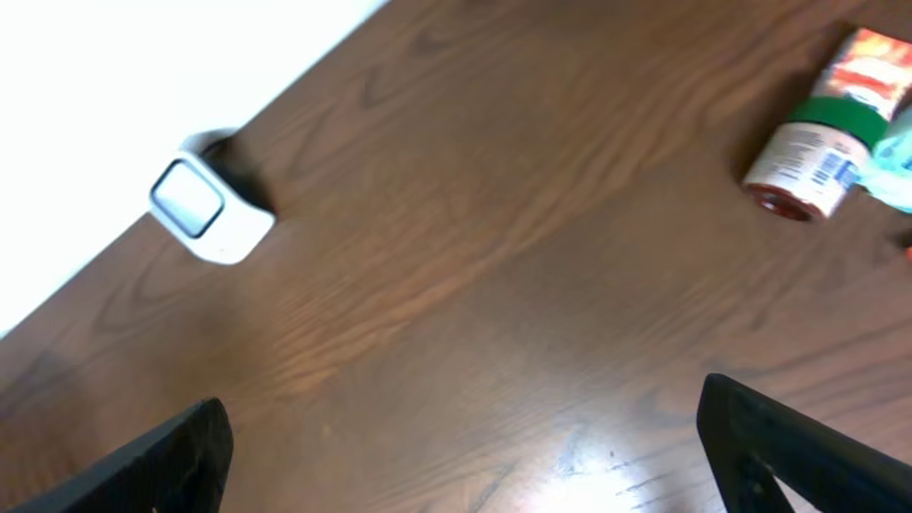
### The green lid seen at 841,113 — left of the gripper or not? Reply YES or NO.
NO.

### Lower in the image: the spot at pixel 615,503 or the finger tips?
The spot at pixel 615,503.

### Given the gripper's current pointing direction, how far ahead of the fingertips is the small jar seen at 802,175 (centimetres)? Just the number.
28

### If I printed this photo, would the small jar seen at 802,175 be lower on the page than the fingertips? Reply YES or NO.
NO.

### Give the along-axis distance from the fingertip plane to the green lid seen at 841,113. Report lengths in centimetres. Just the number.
30

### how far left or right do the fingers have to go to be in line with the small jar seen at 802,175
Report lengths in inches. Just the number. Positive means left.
-11

